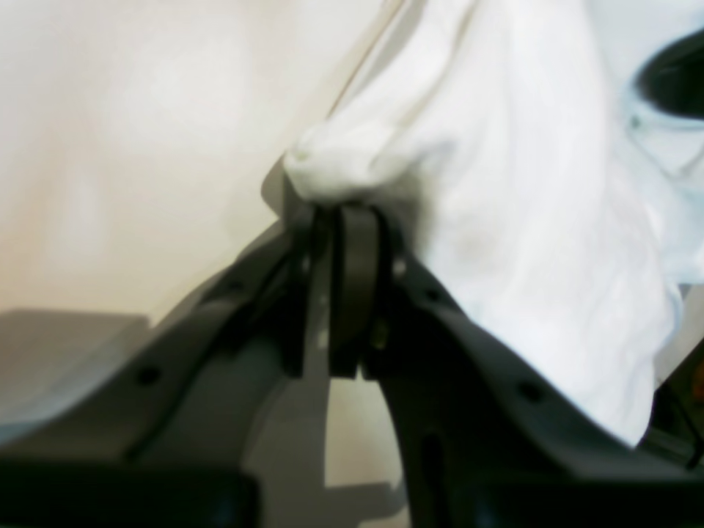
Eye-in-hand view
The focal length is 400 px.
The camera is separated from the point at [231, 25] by 0.103 metres.
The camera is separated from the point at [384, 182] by 0.111 metres.
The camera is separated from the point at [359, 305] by 0.096 metres.
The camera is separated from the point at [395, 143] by 0.110 metres.
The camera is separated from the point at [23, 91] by 0.090 metres.
